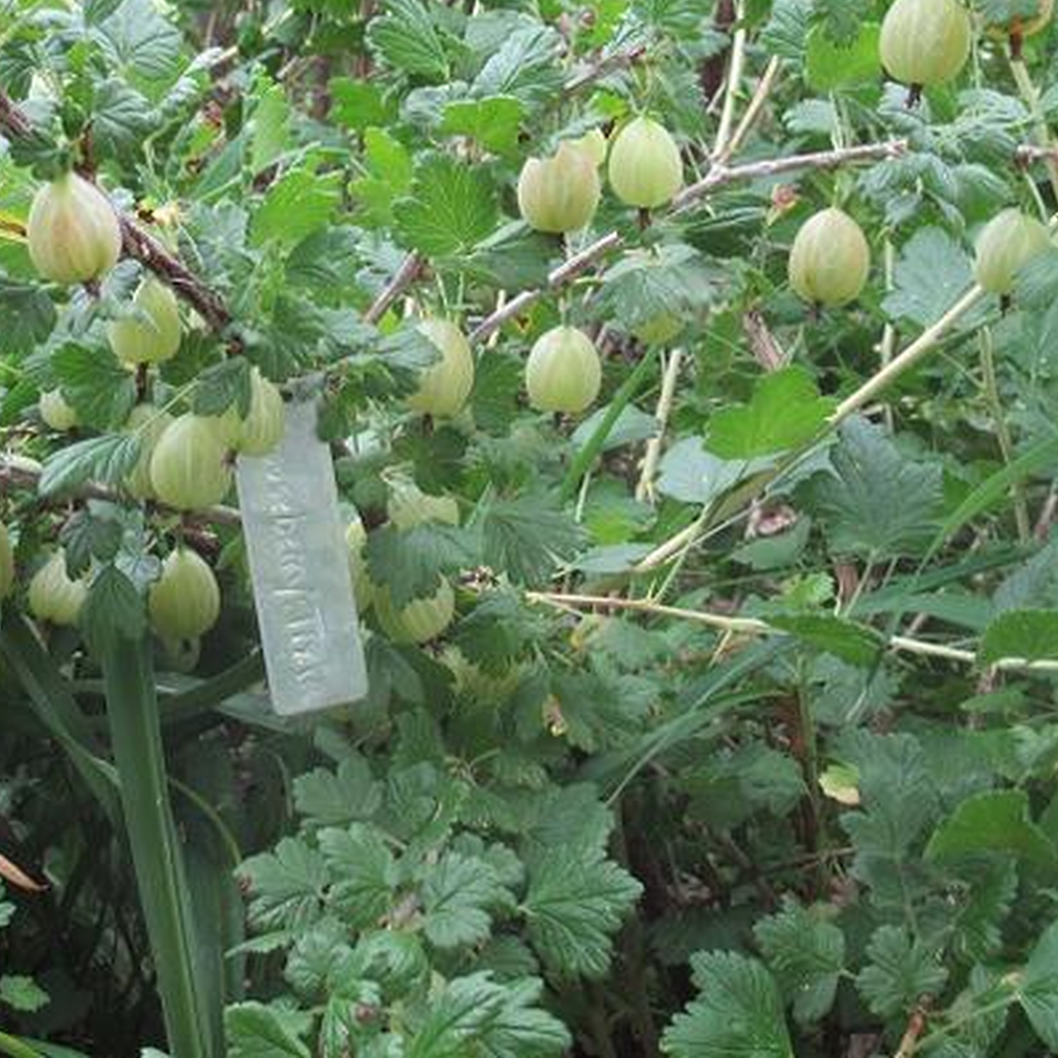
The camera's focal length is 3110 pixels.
object width the plastic label tag at (301, 570): 2.6cm
real length of the plastic label tag at (301, 570): 8.1cm
